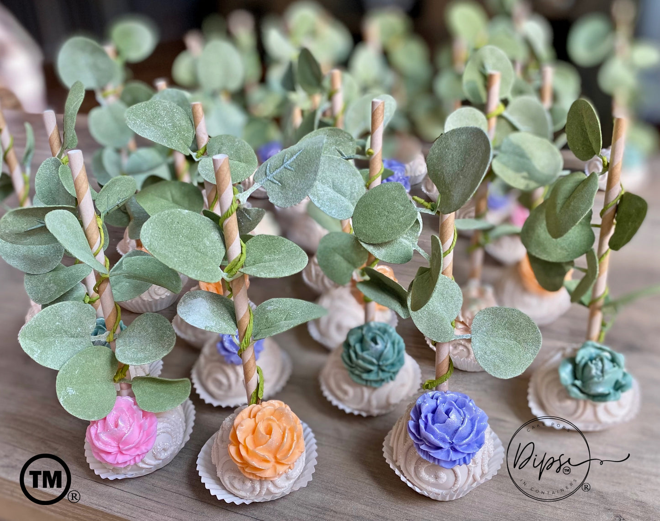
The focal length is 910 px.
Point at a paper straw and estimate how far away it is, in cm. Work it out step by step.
Pixel: (241, 280)
Endpoints: (219, 154), (249, 401)
Span in the image = sqrt((249 - 219)**2 + (401 - 154)**2) = 249 px
Actual span ~ 9.7 cm
Distance from the camera = focal length * actual span / span in the image = 910 * 9.7 / 249 = 35.4 cm
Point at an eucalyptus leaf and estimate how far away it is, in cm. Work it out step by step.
Pixel: (458, 165)
Endpoints: (443, 212), (471, 127)
Span in the image = sqrt((471 - 443)**2 + (212 - 127)**2) = 89 px
Actual span ~ 3.3 cm
Distance from the camera = focal length * actual span / span in the image = 910 * 3.3 / 89 = 33.7 cm
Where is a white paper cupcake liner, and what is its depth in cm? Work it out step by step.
Pixel: (228, 497)
Endpoints: (201, 478), (314, 462)
Span in the image = sqrt((314 - 201)**2 + (478 - 462)**2) = 114 px
Actual span ~ 5.0 cm
Distance from the camera = focal length * actual span / span in the image = 910 * 5.0 / 114 = 39.9 cm
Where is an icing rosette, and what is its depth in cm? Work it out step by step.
Pixel: (446, 427)
Endpoints: (413, 405), (479, 449)
Span in the image = sqrt((479 - 413)**2 + (449 - 405)**2) = 79 px
Actual span ~ 3.2 cm
Distance from the camera = focal length * actual span / span in the image = 910 * 3.2 / 79 = 36.9 cm
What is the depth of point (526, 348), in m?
0.36
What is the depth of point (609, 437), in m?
0.42
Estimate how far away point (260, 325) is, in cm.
37.4
